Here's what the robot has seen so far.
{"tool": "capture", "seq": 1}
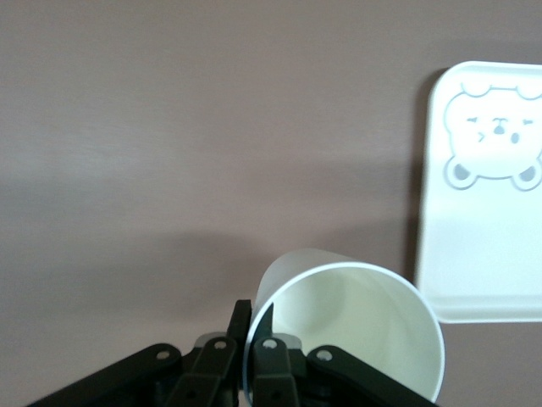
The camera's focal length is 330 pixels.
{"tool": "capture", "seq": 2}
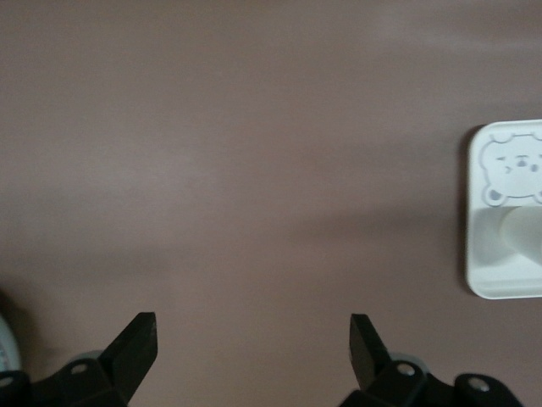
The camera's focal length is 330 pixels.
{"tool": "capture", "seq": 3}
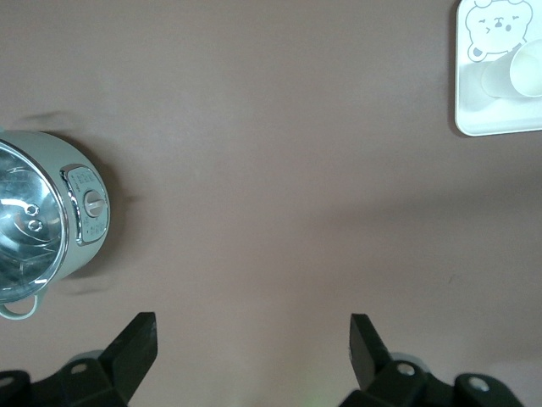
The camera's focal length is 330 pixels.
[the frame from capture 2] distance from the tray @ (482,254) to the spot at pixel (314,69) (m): 0.31
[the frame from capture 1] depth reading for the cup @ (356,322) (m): 0.20
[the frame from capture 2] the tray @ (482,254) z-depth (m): 0.42
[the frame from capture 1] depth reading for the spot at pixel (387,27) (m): 0.27
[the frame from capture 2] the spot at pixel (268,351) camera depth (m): 0.44
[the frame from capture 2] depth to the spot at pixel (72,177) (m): 0.42
